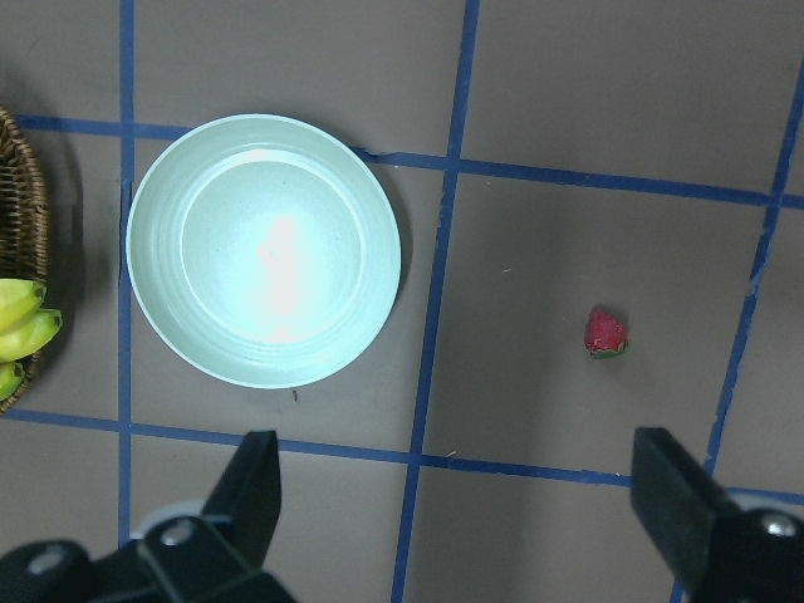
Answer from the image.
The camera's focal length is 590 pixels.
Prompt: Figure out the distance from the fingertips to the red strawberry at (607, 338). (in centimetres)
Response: 29.9

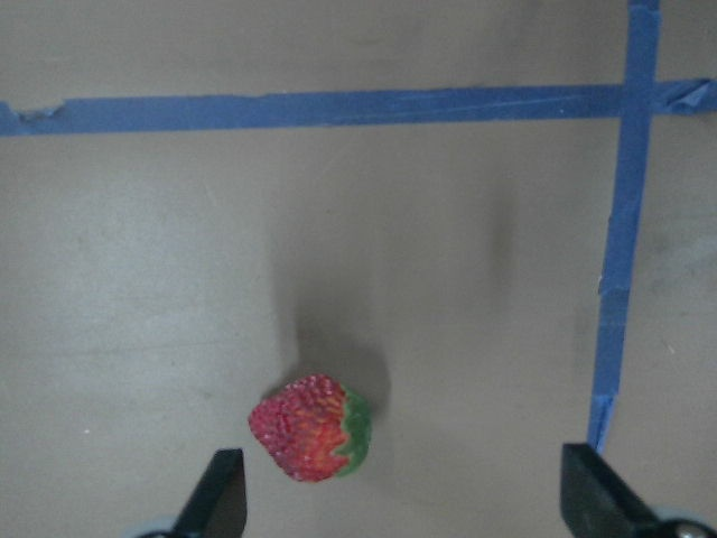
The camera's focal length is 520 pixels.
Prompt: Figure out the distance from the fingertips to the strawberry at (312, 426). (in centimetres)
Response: 2.9

